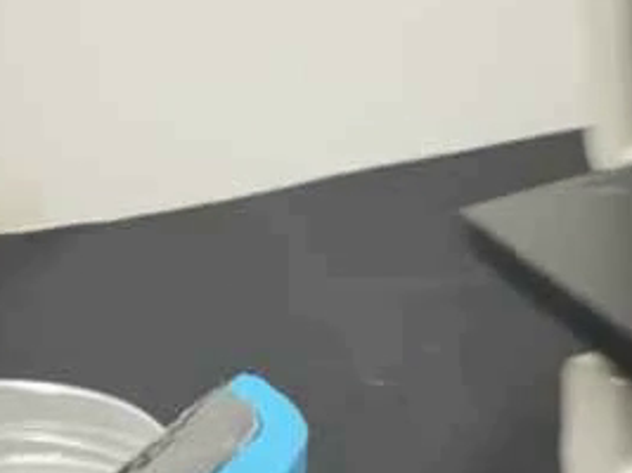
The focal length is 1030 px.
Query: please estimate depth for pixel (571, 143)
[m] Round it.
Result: 0.89 meters, roughly.
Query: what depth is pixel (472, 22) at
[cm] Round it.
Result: Depth: 88 centimeters.
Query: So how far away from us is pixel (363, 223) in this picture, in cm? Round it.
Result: 80 centimeters.
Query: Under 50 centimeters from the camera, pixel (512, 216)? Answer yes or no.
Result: yes
